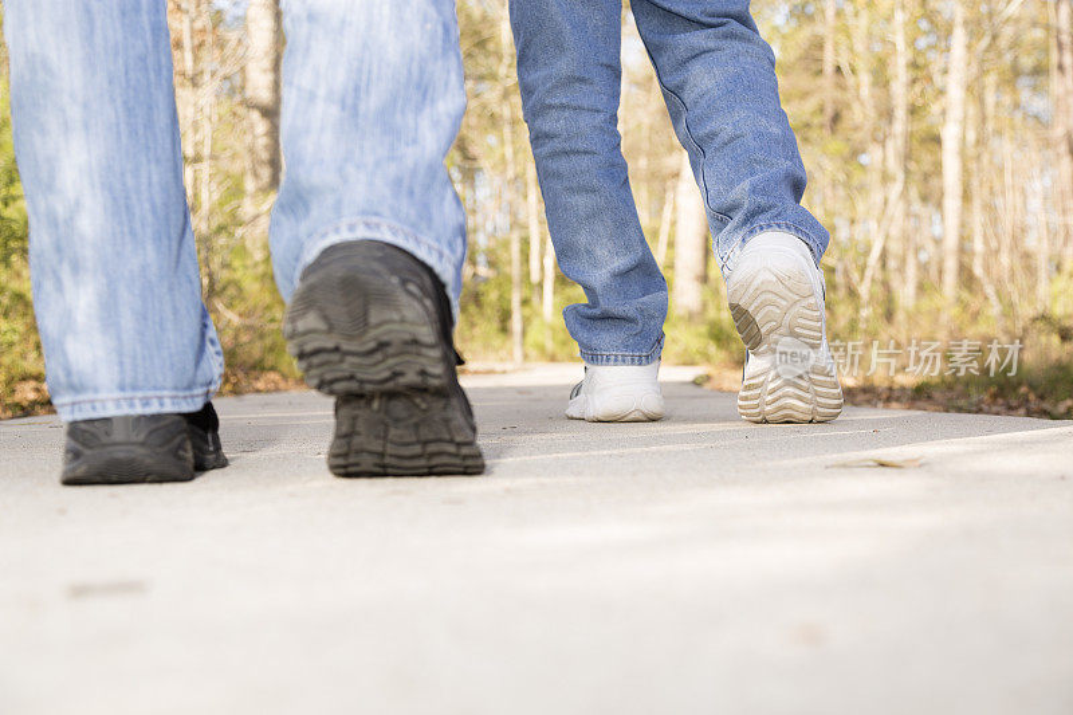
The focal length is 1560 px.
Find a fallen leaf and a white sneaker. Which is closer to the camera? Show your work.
Fallen leaf: at (880, 463), depth: about 123.1 cm
White sneaker: at (782, 333), depth: about 151.2 cm
Comparison: 123.1 < 151.2
Answer: fallen leaf
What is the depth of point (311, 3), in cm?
119.1
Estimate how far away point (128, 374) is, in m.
1.196
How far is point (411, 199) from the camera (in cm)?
116.3
